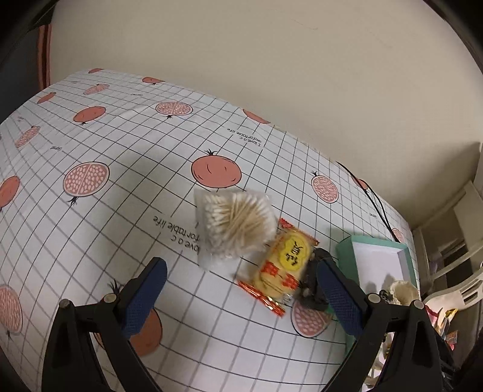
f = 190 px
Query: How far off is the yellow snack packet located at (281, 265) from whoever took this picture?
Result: I'd say 17.4 centimetres.
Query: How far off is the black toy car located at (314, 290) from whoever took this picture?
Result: I'd say 17.0 centimetres.
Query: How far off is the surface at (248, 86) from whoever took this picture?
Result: I'd say 37.4 centimetres.
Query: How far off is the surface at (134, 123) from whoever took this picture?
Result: I'd say 25.5 centimetres.
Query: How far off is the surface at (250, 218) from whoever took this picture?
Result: I'd say 19.0 centimetres.
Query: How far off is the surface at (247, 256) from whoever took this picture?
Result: I'd say 19.6 centimetres.
